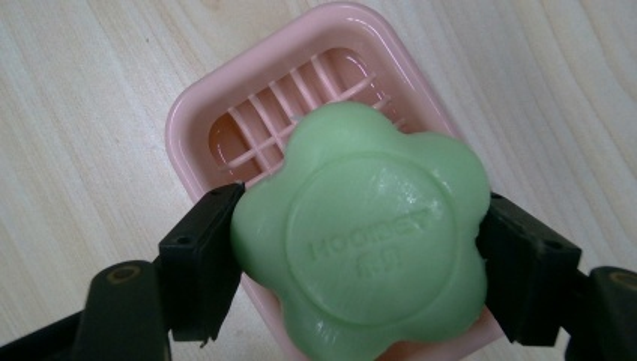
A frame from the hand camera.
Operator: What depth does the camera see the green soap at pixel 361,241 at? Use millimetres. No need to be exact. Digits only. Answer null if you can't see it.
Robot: 69
